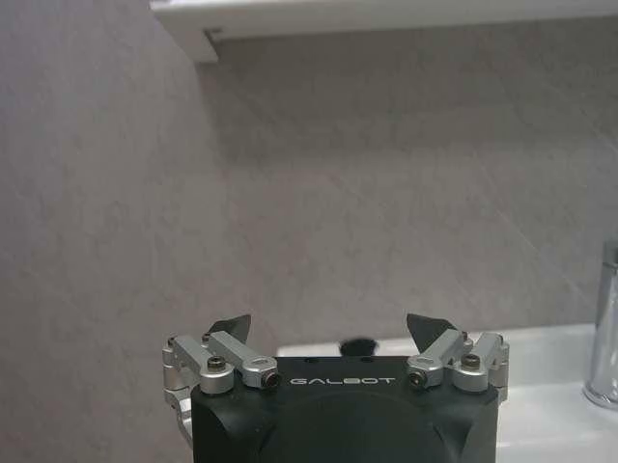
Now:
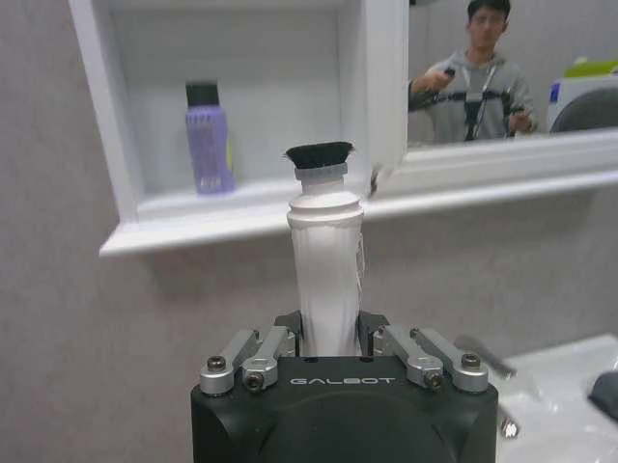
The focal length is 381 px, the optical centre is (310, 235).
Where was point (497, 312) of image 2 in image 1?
out of view
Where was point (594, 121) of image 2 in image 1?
out of view
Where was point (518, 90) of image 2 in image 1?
out of view
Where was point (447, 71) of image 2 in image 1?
out of view
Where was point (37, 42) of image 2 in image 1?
out of view
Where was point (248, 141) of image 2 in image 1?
out of view
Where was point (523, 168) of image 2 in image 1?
out of view
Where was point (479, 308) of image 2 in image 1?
out of view
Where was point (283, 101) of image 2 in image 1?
out of view
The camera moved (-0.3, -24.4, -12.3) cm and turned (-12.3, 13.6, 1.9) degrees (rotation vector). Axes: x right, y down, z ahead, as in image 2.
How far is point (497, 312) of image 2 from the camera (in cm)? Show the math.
Same point in image 1: out of view, so can't triangulate
Estimated depth ≈ 64.0 cm
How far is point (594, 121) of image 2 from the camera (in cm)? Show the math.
Same point in image 1: out of view, so can't triangulate
Estimated depth ≈ 51.3 cm
